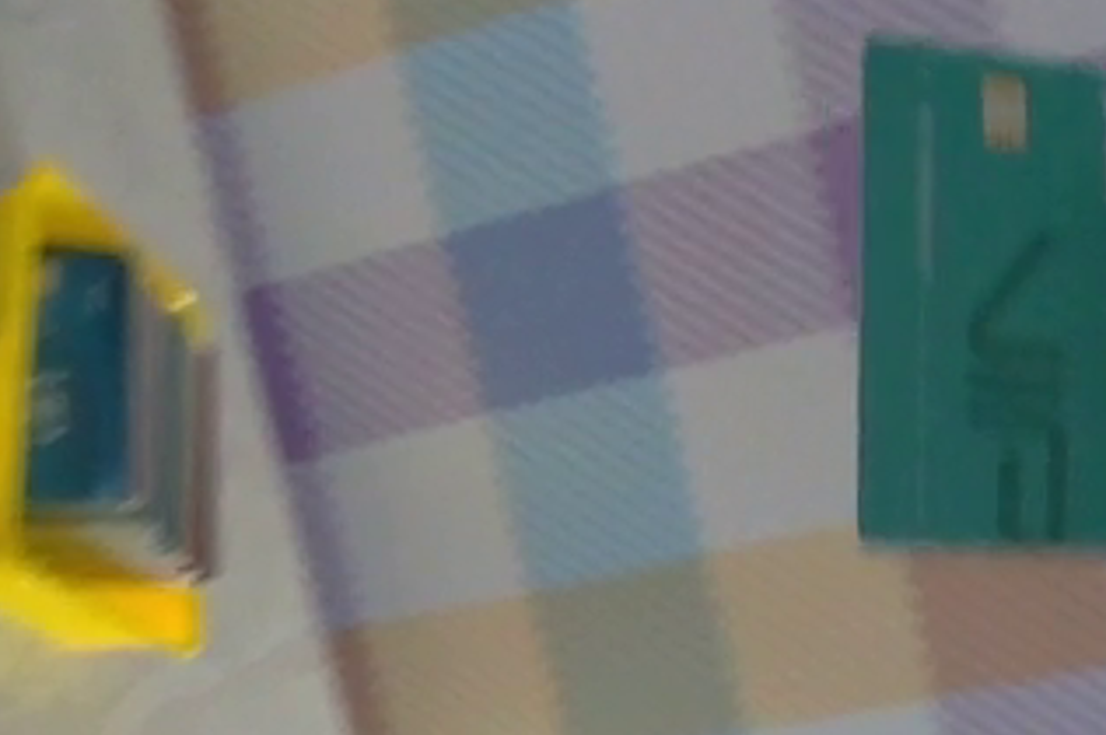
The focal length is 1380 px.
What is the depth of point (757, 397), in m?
0.636
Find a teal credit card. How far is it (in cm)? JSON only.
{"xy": [995, 159], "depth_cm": 23.8}
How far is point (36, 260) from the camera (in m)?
0.390
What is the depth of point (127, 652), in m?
0.460
